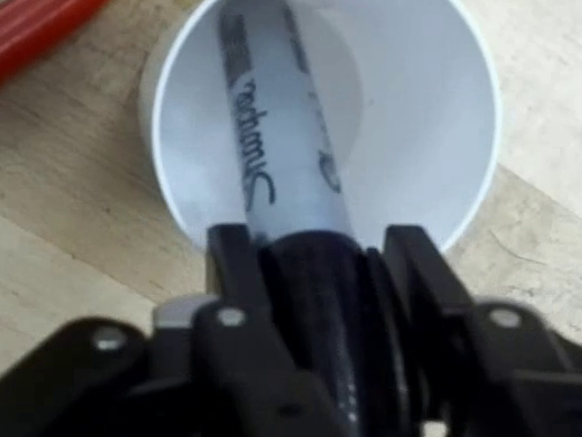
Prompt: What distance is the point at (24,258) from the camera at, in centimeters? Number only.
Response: 24.2

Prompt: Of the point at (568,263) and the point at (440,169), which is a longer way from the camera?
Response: point at (568,263)

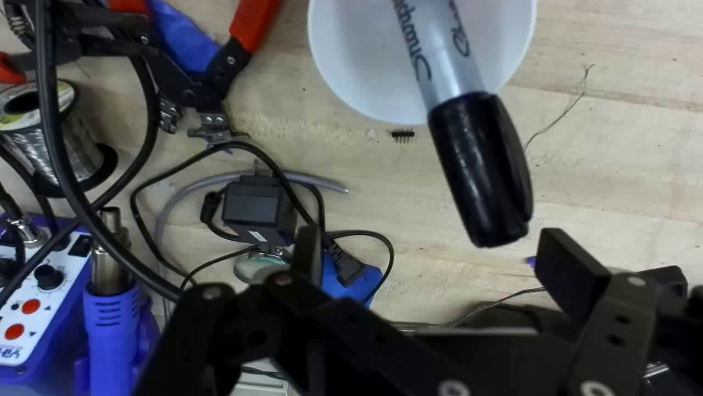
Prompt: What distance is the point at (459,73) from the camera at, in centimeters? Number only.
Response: 13.4

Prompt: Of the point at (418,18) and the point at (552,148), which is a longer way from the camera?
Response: point at (552,148)

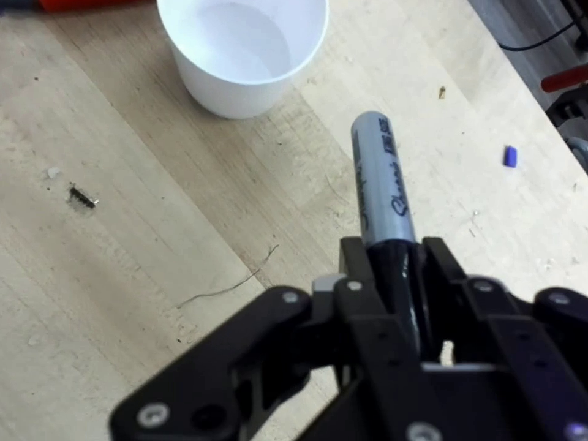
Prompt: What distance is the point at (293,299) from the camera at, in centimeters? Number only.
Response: 11.8

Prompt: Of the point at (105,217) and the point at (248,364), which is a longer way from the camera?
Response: point at (105,217)

